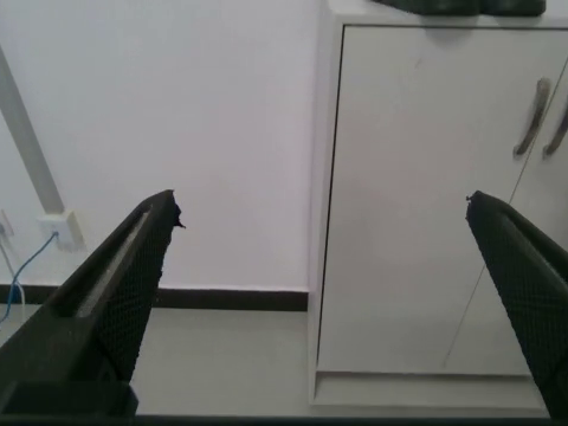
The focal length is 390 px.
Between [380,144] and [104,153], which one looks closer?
[380,144]

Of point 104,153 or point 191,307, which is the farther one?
point 191,307

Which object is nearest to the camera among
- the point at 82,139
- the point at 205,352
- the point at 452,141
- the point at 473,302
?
the point at 452,141

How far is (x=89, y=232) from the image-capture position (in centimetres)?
82.4

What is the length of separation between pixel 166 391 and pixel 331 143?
645 mm

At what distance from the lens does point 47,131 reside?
69.9 cm

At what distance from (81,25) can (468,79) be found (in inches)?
22.42

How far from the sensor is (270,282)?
0.900 m

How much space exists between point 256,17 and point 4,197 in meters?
0.612

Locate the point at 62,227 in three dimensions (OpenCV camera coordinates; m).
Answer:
(-0.454, 0.030, 0.789)

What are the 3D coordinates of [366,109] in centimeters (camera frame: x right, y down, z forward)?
(8.6, -10.9, 40.6)

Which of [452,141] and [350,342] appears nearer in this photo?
[452,141]

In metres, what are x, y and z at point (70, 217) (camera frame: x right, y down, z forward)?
(-0.437, 0.009, 0.789)

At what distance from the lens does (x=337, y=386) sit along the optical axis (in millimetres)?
786

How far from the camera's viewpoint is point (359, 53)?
14.74 inches

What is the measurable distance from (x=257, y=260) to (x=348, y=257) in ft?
1.221

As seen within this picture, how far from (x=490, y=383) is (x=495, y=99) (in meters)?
0.663

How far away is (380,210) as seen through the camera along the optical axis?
48.2 centimetres

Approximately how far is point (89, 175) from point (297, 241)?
0.435m

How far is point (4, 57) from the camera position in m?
0.630

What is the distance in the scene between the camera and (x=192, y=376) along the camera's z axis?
81.3 cm

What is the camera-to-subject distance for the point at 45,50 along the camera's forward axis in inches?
24.57

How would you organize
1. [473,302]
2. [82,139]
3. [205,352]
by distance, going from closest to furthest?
[473,302], [82,139], [205,352]
